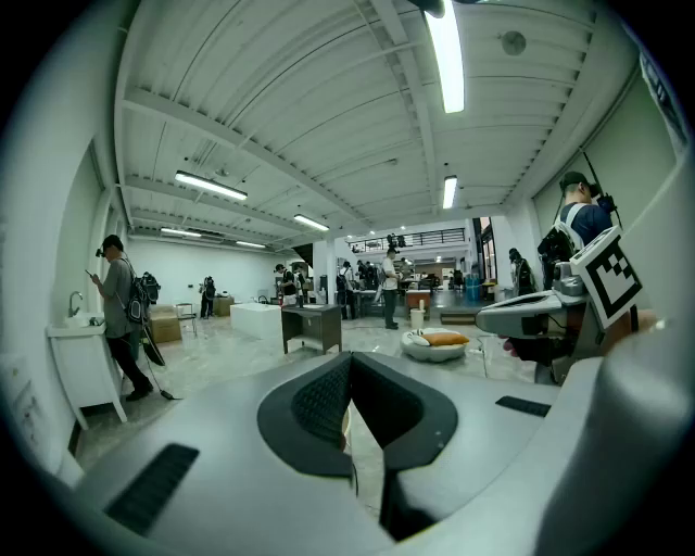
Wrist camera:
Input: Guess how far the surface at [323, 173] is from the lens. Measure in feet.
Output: 8.2
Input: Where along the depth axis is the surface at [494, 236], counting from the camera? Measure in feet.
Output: 14.4
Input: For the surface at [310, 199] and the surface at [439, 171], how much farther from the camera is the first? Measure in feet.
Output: 3.3
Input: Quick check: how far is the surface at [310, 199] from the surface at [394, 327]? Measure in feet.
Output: 11.3
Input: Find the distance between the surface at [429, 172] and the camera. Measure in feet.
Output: 7.5
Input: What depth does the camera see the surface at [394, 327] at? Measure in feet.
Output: 11.8
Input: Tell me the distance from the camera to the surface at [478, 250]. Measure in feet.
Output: 21.8
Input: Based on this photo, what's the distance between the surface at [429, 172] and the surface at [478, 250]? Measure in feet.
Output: 21.3
